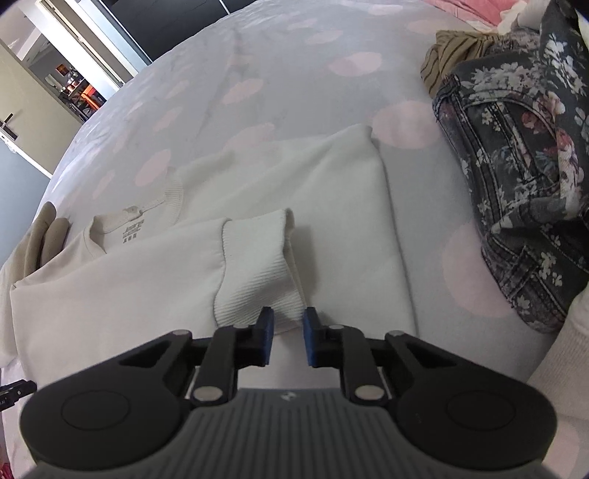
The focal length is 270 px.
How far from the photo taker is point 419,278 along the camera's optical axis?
0.163 meters

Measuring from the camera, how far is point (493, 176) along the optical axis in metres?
0.140

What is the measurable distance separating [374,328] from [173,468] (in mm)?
142

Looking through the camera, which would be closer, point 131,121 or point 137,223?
point 137,223

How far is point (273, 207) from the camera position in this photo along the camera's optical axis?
22.4 cm

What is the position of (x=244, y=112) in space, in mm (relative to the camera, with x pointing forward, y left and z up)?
(332, 63, 180)

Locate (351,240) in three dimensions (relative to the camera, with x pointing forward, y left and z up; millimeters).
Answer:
(185, -41, 4)

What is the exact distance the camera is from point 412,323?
0.490ft

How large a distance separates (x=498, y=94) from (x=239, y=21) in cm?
92.5

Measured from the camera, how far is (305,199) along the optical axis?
21.3 cm

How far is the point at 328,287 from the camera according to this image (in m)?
0.179

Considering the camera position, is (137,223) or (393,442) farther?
(137,223)

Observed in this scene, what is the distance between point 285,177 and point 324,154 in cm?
3.8

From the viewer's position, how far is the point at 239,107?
343 mm

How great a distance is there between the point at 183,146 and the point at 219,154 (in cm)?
11.0

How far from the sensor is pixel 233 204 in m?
0.245

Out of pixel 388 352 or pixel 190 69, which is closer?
pixel 388 352

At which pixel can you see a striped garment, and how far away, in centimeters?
(453, 55), 19.4 centimeters
